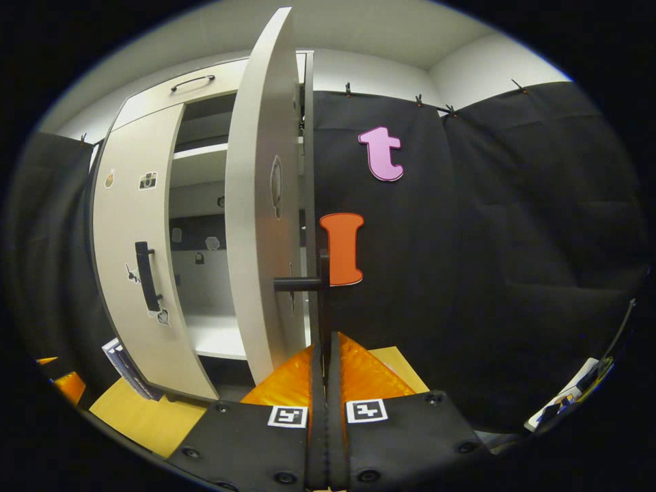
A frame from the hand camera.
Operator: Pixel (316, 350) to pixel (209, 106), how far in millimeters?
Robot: 362 mm
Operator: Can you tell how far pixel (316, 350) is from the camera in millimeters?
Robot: 117 mm
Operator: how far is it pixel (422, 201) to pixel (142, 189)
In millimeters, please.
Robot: 652 mm
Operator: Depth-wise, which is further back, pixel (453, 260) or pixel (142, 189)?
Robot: pixel (453, 260)
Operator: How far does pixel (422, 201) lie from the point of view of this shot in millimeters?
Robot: 598 mm
